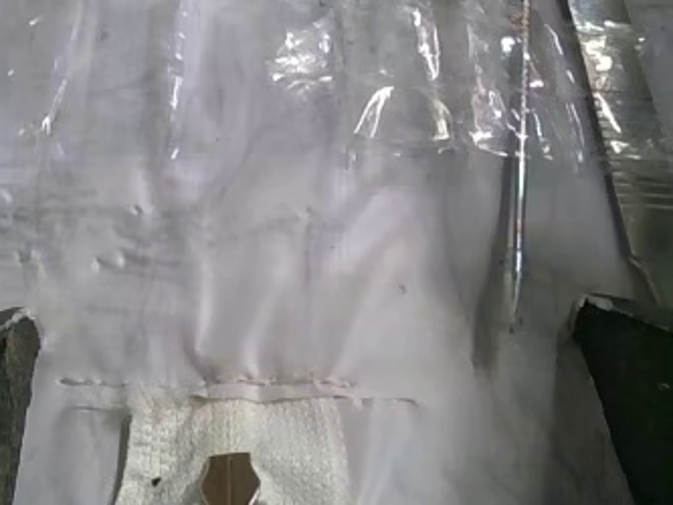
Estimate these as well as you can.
Say the depth of the spot at pixel (x=429, y=91). Use cm. -> 12.7
Which is the closer of the two, the spot at pixel (x=85, y=77) or the spot at pixel (x=300, y=433)? -> spot at pixel (x=300, y=433)
Estimate depth: the spot at pixel (x=35, y=235). Use cm. -> 10.9
5 cm — is the spot at pixel (x=259, y=200) closer than that to the camera? (Y/N) -> N
What is the distance between the camera and the spot at pixel (x=83, y=251) in cm? -> 10.8
